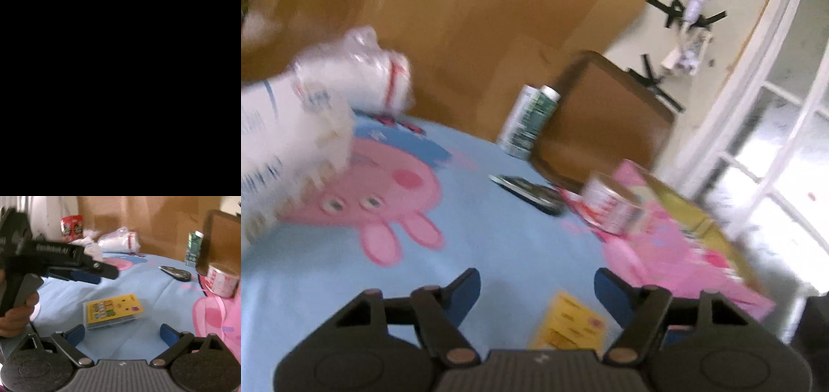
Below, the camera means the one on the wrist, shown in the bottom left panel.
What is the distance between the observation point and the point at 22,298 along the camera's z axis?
0.362 feet

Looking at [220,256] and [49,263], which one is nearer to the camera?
[49,263]

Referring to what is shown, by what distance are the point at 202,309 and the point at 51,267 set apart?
0.724 feet

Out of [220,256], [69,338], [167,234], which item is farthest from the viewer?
[167,234]

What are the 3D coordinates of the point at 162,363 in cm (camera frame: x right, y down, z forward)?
(2.1, 3.5, 5.4)

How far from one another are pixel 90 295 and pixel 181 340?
182 millimetres

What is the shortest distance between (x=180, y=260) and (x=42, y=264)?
19.31 inches

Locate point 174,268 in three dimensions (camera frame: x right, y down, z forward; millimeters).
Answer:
(140, -68, 302)

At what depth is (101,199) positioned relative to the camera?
50.5 cm

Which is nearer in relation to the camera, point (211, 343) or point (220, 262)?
point (211, 343)

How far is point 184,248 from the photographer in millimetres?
428

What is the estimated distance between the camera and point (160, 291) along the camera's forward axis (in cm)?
22.9

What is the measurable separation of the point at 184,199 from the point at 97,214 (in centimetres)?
44.3

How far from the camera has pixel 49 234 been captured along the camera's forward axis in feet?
2.165

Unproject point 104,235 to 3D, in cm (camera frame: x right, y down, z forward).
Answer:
(-6.5, -24.2, 47.9)

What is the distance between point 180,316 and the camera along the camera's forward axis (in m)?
0.169

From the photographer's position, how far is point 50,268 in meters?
0.108

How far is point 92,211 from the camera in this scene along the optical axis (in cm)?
57.3

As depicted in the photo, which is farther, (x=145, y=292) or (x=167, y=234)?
(x=167, y=234)

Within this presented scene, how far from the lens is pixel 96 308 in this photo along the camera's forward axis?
175 millimetres

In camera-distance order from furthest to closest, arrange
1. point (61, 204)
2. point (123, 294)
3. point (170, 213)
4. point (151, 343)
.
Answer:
point (61, 204), point (170, 213), point (123, 294), point (151, 343)

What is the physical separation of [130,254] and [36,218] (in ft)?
2.673

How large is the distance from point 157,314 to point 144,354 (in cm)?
7.1
